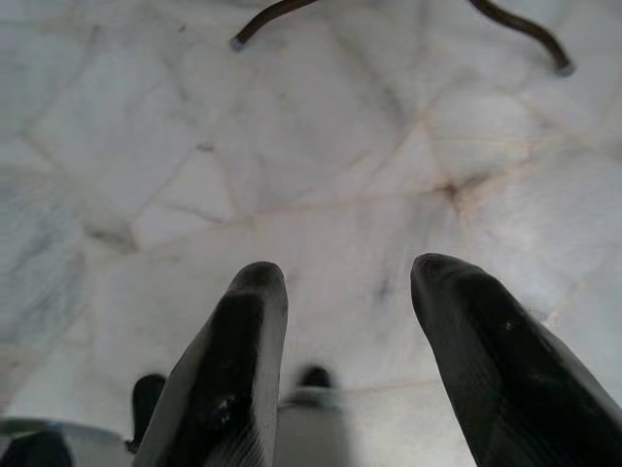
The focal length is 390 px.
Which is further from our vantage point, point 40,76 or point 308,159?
point 40,76

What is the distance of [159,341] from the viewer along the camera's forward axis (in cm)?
69.2

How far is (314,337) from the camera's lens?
2.200ft

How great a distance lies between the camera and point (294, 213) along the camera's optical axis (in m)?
0.720

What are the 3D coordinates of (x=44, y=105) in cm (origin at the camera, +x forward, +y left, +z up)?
(85.9, 58.5, 28.0)

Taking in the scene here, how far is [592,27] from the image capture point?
0.823 m

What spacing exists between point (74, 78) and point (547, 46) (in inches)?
38.34

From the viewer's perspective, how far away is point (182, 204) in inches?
29.45

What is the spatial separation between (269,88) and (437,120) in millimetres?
348

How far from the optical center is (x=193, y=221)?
73.5 cm

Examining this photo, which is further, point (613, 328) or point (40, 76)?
point (40, 76)

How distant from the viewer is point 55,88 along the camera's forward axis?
33.97 inches

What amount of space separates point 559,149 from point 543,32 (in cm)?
21.3

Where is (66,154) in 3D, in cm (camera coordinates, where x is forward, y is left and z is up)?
(83.3, 52.0, 16.7)

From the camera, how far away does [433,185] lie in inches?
28.05

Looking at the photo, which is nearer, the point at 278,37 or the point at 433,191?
the point at 433,191

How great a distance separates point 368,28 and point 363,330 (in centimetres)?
63.3

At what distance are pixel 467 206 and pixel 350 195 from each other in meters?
0.211

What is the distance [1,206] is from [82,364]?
38.5 centimetres

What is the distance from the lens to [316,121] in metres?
0.781

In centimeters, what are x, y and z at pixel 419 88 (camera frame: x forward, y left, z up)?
(78.0, -21.8, 28.8)
